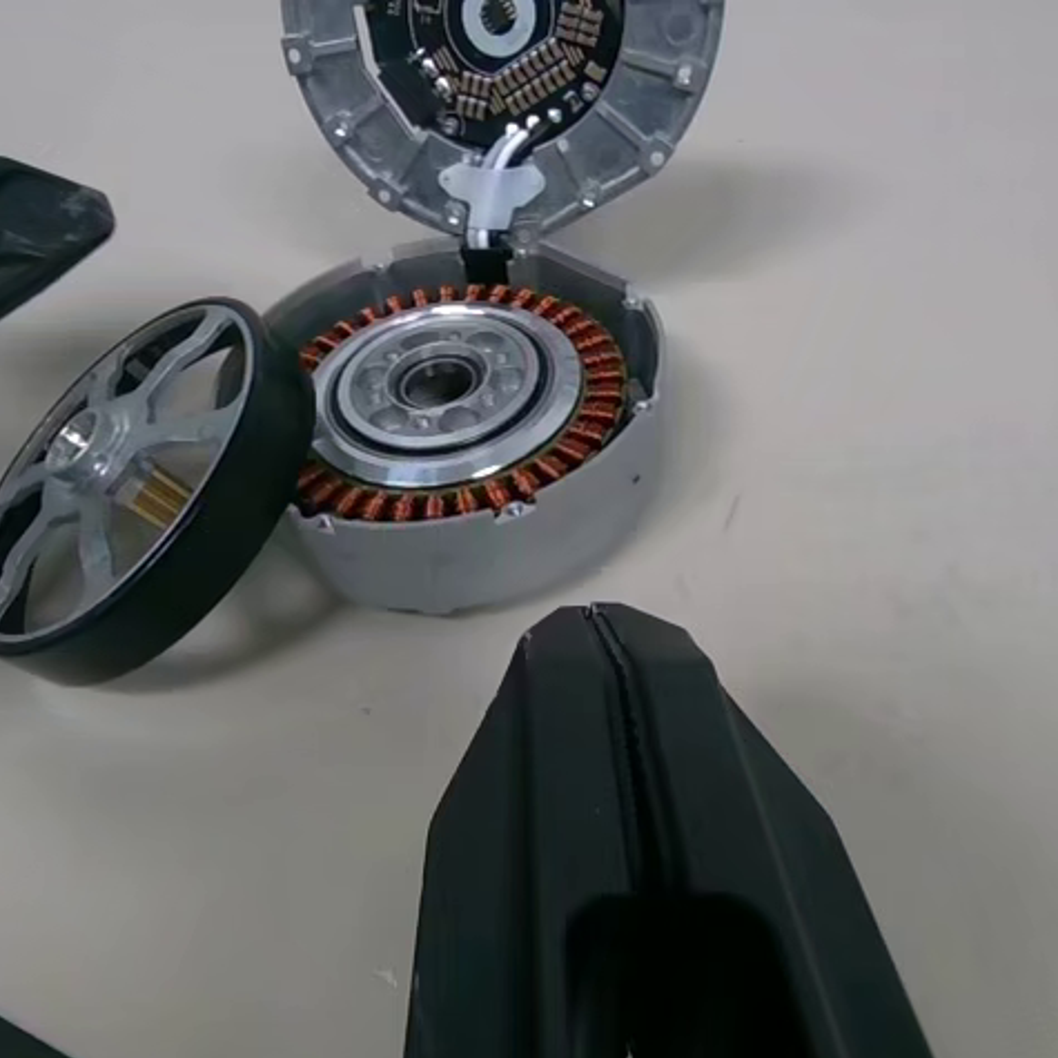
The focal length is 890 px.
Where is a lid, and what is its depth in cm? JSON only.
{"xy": [428, 94], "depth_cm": 19.8}
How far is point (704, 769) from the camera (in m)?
0.067
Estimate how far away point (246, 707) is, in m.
0.168
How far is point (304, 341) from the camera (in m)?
0.208
